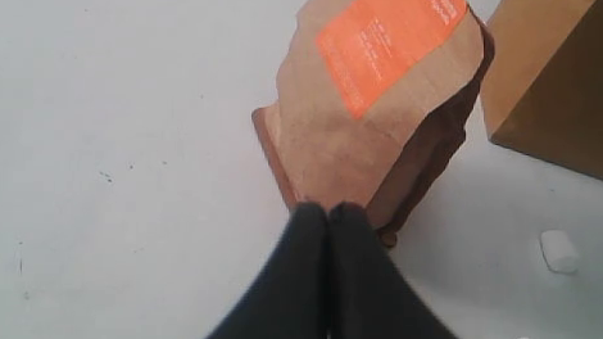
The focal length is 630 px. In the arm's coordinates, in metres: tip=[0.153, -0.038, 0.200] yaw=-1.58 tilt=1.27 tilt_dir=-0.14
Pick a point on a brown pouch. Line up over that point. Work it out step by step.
Brown pouch: pixel (379, 98)
Spot straight below the gripper: below the image
Offset right in the image ≈ 0.072 m
Offset up in the image ≈ 0.178 m
Image right, in the arm's axes = (cos(yaw), sin(yaw)) = (cos(-1.58), sin(-1.58)) = (-0.009, -1.000)
Image up, in the arm's axes = (-sin(yaw), cos(yaw)) = (1.000, -0.009)
Move = offset right × image right + offset up × image up = 0.072 × (-0.009, -1.000) + 0.178 × (1.000, -0.009) = (0.177, -0.074) m
New position = tip + move = (0.153, -0.038) + (0.177, -0.074) = (0.330, -0.112) m
Length of the move = √(0.177² + (-0.074)²) = 0.192 m
Lined up before moving (within 0.02 m)? 0.192 ≥ 0.02, so no
